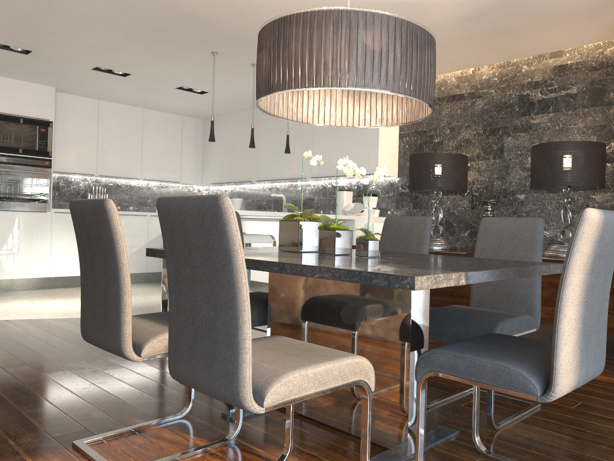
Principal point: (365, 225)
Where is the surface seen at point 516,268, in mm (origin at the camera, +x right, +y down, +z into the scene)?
(547, 154, 1903)

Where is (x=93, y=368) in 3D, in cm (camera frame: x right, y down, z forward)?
(-162, 85, 315)

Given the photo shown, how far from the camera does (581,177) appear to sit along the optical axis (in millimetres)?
4177

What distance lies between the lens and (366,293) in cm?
219

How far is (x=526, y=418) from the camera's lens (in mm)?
2520

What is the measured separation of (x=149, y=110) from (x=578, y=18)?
237 inches

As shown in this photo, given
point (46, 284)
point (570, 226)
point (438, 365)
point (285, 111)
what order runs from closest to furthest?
point (438, 365)
point (285, 111)
point (570, 226)
point (46, 284)

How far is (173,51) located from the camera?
501cm

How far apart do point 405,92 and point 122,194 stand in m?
6.76

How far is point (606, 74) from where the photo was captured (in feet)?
15.0

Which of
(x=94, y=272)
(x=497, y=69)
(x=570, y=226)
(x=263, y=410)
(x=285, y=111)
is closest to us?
(x=263, y=410)

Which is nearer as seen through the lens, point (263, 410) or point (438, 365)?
point (263, 410)

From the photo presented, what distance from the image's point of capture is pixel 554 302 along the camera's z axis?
4137mm

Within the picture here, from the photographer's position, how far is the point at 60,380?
114 inches

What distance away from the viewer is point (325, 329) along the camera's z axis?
235cm

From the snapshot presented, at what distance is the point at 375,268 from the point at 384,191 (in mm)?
4554

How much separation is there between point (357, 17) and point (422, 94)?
0.40 m

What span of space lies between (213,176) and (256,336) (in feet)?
14.8

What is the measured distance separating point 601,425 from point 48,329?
4030 millimetres

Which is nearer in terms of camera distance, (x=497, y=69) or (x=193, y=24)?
(x=193, y=24)

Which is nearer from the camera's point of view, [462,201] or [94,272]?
[94,272]

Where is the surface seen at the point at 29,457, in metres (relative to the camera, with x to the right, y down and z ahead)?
(-1.25, 0.86, 1.96)

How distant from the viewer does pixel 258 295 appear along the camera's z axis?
297cm
